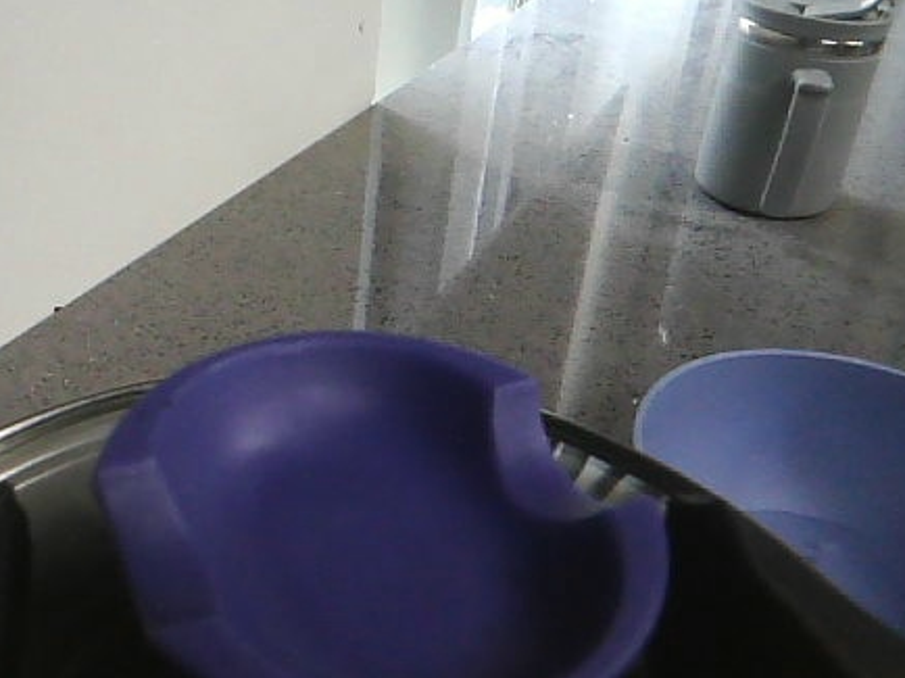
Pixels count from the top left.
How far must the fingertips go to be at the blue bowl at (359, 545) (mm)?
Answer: 4 mm.
